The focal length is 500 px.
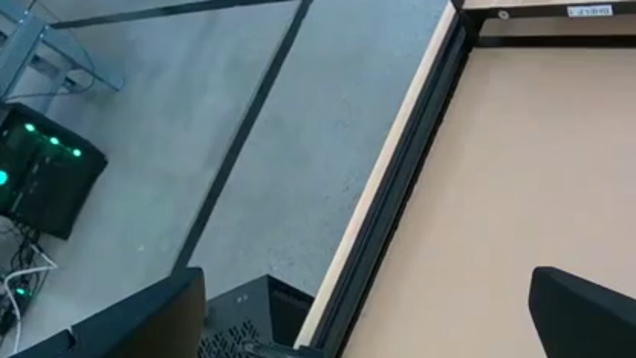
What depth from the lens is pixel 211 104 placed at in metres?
1.991

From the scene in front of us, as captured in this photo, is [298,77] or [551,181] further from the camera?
[298,77]

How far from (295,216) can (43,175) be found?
1.275 m

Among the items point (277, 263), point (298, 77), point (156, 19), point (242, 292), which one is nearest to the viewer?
point (242, 292)

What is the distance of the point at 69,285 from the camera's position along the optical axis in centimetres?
188.2

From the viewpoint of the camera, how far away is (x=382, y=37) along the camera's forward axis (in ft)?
5.372

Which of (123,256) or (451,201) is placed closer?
(451,201)

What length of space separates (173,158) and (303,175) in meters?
0.682

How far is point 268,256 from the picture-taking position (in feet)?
4.622

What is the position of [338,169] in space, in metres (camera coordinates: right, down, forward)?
(0.060, -0.027, 1.435)

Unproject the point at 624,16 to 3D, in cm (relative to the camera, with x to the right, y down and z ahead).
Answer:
(23.6, -12.5, 38.2)

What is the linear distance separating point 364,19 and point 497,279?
1.522 metres

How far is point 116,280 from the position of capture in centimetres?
173.6

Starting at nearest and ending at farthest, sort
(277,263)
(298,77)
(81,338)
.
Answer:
(81,338)
(277,263)
(298,77)

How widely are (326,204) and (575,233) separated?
41.76 inches

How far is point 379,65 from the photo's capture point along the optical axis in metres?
1.577

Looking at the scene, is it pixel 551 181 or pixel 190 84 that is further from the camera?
pixel 190 84

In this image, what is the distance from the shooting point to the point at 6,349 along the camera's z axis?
191.4 centimetres

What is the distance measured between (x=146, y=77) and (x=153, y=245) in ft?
3.456

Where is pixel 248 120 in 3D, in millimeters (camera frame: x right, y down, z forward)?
(-251, -210, 1808)

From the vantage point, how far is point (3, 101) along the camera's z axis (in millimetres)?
2045

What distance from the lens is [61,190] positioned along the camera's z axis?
2.123 m

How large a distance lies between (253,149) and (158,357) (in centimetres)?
163.2
